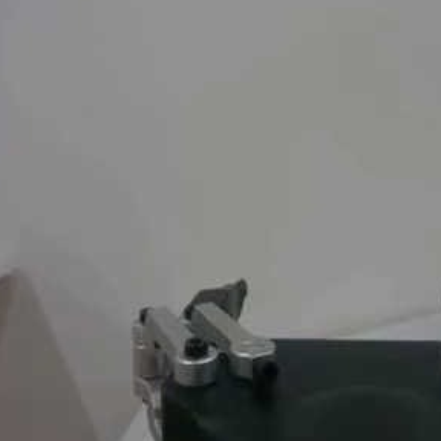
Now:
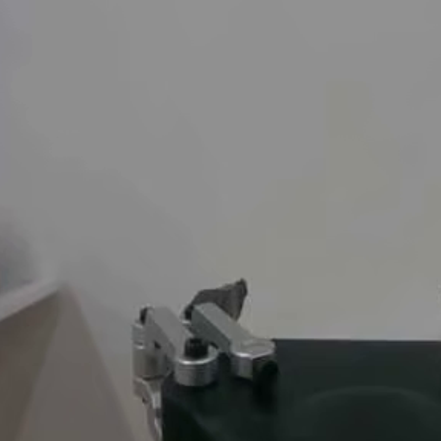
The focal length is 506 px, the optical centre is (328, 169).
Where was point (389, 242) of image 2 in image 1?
[345, 226]
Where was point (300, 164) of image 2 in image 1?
[258, 148]
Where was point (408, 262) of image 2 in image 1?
[363, 246]
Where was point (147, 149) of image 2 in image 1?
[103, 131]
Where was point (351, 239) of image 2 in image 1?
[308, 223]
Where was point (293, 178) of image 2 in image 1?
[250, 162]
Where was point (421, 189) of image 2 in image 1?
[377, 174]
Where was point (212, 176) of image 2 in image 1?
[169, 159]
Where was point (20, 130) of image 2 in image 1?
out of view
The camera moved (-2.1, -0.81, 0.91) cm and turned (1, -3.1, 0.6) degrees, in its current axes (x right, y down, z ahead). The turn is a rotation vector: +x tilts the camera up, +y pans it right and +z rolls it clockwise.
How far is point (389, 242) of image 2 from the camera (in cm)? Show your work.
Same point in image 1: (345, 226)
Lens distortion: small
Without the rotation = (345, 226) rotated by (-1, 3.1, -0.6) degrees = (373, 235)
Parallax in x = 373 − 389 = -16 px
Pixels from centre = 373 − 328 = 45 px
Depth = (focal length × move right − pixels from centre × move ahead) ÷ parallax = (506 × (-2.1) − 45 × 0.91) ÷ (-16) = (-1062.6 − 40.95) ÷ (-16) = -1103.55 ÷ (-16) = 69.0 cm
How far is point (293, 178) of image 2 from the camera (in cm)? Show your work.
Same point in image 1: (250, 162)
Lens distortion: small
Without the rotation = (250, 162) rotated by (-1, 3.1, -0.6) degrees = (278, 172)
Parallax in x = 278 − 293 = -15 px
Pixels from centre = 278 − 328 = -50 px
Depth = (focal length × move right − pixels from centre × move ahead) ÷ parallax = (506 × (-2.1) − (-50) × 0.91) ÷ (-15) = (-1062.6 − (-45.5)) ÷ (-15) = -1017.1 ÷ (-15) = 67.8 cm
